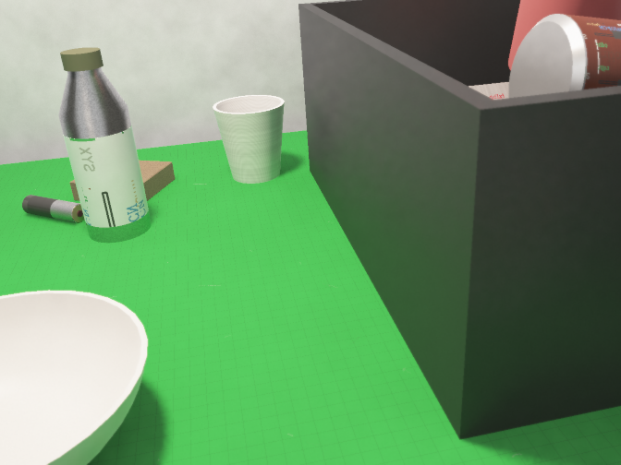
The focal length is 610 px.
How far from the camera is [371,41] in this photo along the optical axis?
37.7cm

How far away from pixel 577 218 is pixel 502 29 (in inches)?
16.56

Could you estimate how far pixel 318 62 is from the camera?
52.9 cm

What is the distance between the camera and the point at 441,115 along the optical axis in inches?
10.66

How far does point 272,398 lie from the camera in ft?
1.130

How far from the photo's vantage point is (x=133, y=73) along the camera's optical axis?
2.524ft

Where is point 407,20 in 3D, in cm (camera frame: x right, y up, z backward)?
(9.6, 20.9, -60.0)

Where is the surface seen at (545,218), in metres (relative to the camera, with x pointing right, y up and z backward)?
(0.100, 0.006, -0.259)

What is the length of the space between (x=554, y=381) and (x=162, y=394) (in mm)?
214

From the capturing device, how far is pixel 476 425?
0.305 m

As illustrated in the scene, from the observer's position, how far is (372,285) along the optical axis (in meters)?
0.444

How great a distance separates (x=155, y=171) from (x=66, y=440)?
353mm

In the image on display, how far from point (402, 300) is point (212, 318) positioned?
13.2 centimetres

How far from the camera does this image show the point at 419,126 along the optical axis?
0.988ft

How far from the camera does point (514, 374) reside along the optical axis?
0.968 ft

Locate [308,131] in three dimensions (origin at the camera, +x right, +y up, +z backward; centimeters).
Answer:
(-0.2, 10.5, -63.3)

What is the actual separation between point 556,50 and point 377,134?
114 millimetres
